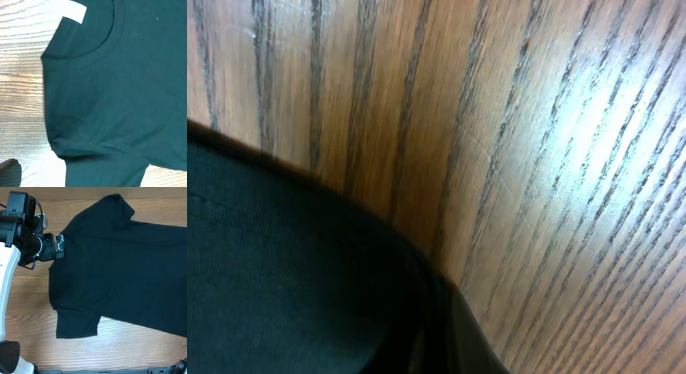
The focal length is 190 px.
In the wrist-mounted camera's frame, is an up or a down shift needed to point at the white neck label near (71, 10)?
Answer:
Up
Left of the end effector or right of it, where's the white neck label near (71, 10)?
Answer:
Left
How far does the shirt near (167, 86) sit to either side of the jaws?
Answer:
Right 11.2 cm
